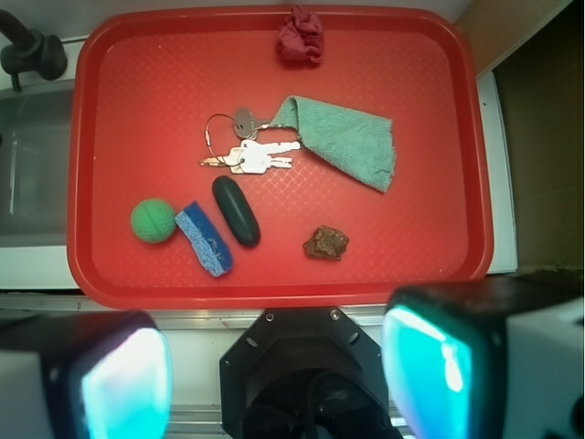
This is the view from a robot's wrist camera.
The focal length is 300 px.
Give the pixel coordinates of the dark teal pebble. Answer: (236, 210)
Give a pixel on the red cloth wad, and its distance along the optical axis in centimeters. Answer: (301, 37), 29.1cm
Where along the depth axis is the ball, counting from the camera? Answer: ~25.1cm.
Compute the depth of the sponge in camera coordinates. Answer: ~26.2cm.
